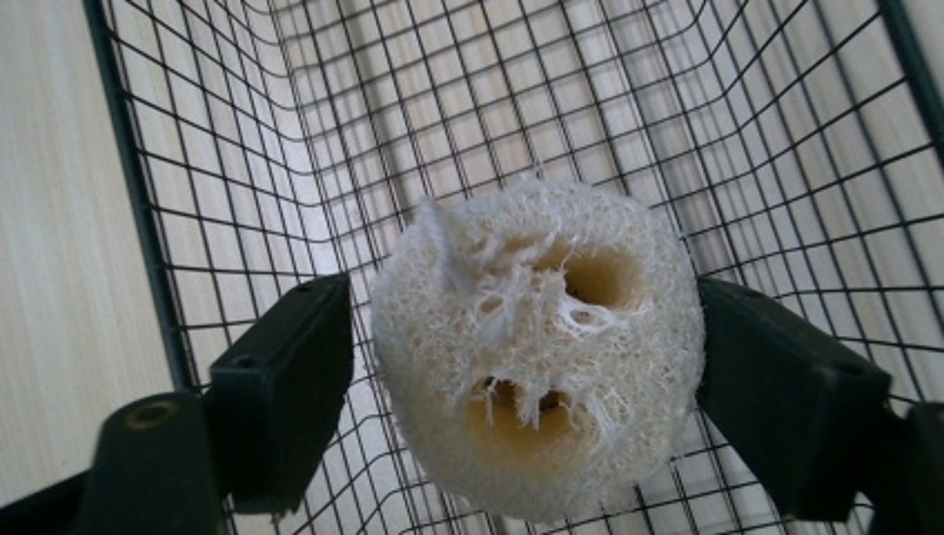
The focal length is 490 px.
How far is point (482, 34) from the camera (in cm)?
17.2
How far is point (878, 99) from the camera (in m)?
0.149
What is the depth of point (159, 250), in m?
0.100
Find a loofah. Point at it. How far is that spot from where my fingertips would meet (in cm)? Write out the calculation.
Where the fingertips would meet: pixel (509, 295), depth ≈ 11.2 cm
Loofah: pixel (539, 328), depth ≈ 8.4 cm
Ahead = object depth - fingertip depth = 8.4 - 11.2 = -2.8 cm
Right of the fingertips ≈ 0.3 cm
Down from the fingertips ≈ 0.4 cm
Distance = √(ahead² + right² + down²) = √((-2.8)² + 0.3² + 0.4²) = 2.8 cm
